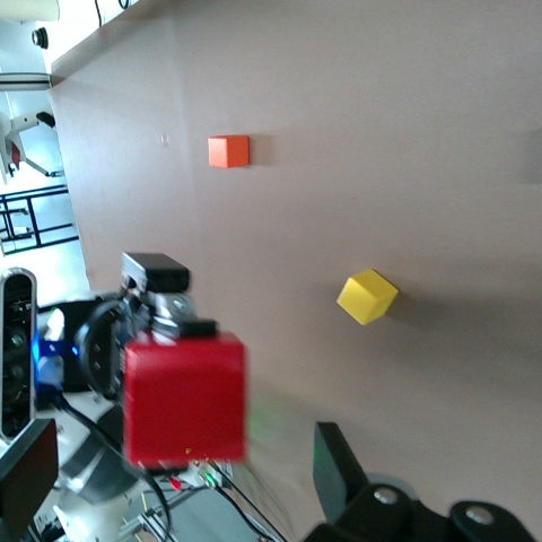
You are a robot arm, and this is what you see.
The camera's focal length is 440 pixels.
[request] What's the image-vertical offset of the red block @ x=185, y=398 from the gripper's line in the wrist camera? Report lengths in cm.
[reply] 1.0 centimetres up
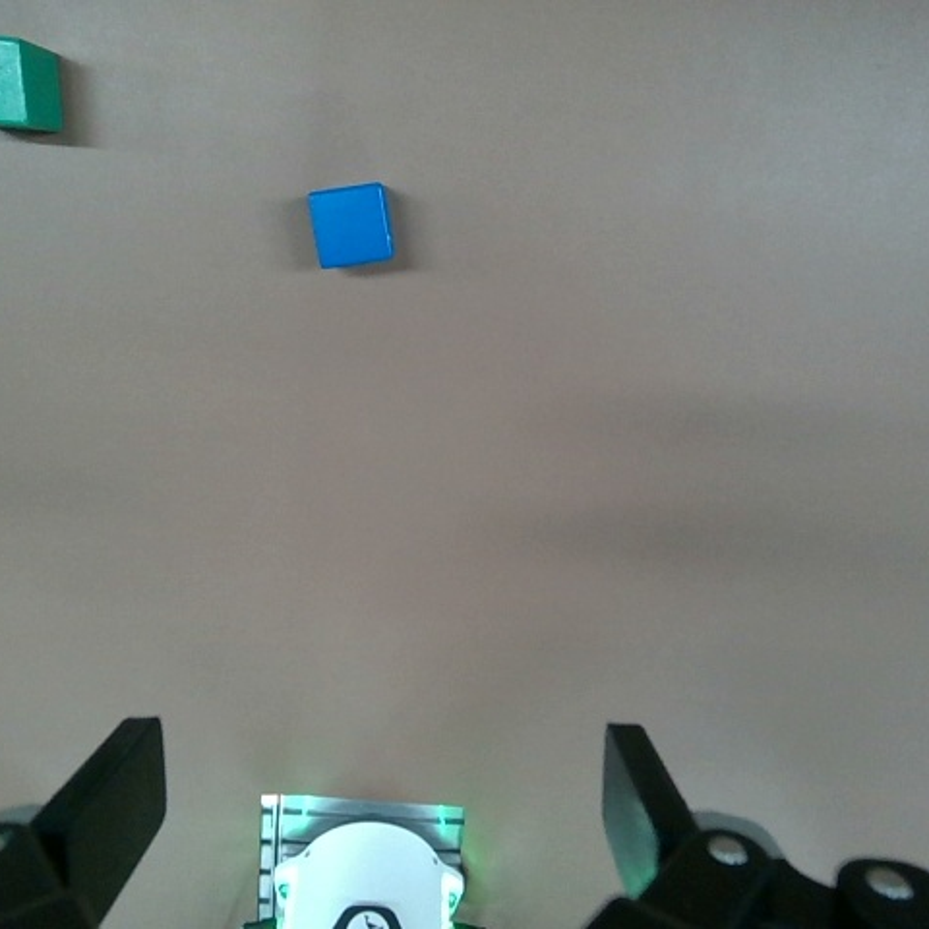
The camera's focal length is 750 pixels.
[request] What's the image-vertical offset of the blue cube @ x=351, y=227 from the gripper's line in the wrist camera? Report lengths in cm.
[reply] 18.0 centimetres up
